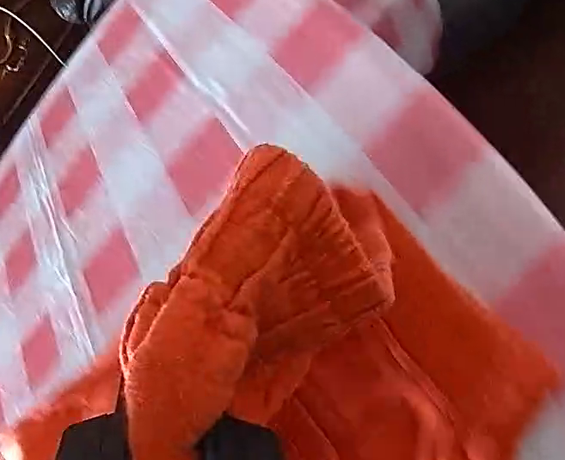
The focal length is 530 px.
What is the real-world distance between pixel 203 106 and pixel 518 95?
66.5cm

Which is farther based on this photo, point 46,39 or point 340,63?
point 46,39

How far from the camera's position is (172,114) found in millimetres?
386

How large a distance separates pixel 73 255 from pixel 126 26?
0.224 metres

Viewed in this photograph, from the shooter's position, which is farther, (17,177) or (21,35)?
(21,35)

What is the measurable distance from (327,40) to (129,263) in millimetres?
206

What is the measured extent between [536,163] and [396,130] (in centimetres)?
62.5

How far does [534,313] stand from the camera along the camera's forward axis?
21.0 cm

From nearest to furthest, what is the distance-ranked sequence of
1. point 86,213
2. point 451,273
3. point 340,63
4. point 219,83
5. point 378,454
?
point 378,454 → point 451,273 → point 340,63 → point 219,83 → point 86,213

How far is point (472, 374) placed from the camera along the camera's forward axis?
0.666ft

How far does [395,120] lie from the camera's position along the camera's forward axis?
0.900 feet

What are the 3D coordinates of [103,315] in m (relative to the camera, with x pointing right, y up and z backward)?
(-0.130, -0.063, -0.371)

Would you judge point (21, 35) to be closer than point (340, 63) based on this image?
No

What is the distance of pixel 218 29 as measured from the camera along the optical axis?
381mm

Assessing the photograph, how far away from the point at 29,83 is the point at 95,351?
92.1cm

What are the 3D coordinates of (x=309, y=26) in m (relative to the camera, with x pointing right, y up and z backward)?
(0.021, 0.131, -0.328)

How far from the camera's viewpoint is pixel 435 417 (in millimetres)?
204

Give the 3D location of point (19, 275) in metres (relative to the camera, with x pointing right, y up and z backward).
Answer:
(-0.251, -0.043, -0.465)

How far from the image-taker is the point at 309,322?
122 mm

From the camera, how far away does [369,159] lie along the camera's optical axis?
0.278 m

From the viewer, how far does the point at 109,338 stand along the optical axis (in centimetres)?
36.1

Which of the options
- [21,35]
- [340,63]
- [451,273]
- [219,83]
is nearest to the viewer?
[451,273]

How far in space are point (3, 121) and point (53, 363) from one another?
930 mm
